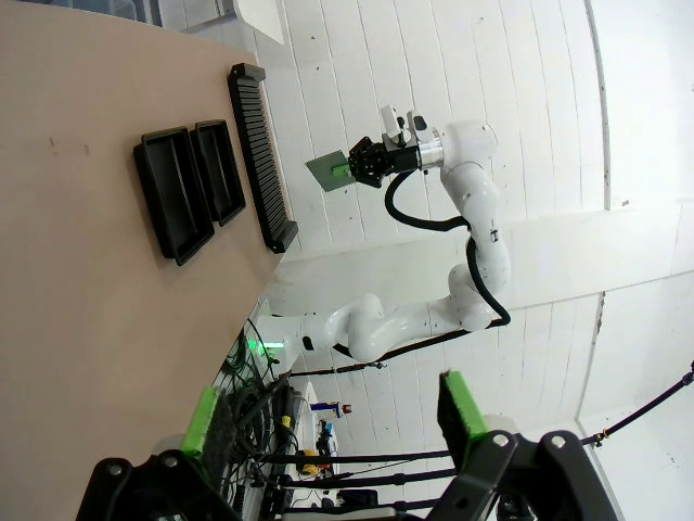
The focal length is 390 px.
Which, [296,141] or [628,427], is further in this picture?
[628,427]

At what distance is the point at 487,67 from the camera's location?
180.0 centimetres

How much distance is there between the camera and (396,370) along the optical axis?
2.533 m

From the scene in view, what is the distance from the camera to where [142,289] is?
0.462 metres

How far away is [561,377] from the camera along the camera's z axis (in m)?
2.479

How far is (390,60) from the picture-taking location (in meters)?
1.839

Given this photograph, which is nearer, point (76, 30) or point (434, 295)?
point (76, 30)

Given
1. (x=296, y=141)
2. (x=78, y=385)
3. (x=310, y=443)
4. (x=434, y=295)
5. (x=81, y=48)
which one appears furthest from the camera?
(x=434, y=295)

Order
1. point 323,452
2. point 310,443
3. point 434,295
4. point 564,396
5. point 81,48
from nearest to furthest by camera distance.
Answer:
point 81,48 → point 310,443 → point 323,452 → point 434,295 → point 564,396

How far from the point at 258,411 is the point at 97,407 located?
0.701 m

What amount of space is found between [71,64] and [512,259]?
7.235 feet

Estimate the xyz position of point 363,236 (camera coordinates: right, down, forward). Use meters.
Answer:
(0.102, -0.167, 2.210)

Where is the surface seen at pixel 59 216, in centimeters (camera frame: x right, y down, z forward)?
(-29.4, -5.0, 32.5)

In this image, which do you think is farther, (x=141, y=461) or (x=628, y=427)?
(x=628, y=427)

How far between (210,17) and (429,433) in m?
3.213

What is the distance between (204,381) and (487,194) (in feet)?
2.138

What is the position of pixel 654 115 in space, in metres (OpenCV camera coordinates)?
(1.888, -0.917, 1.727)

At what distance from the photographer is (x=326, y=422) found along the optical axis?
1.542m

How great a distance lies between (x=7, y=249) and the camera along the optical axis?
0.831ft

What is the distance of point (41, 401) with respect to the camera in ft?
0.873

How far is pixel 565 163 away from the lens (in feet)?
6.357

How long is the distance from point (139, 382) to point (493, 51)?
6.964 ft

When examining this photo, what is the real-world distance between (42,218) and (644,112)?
268.6 cm
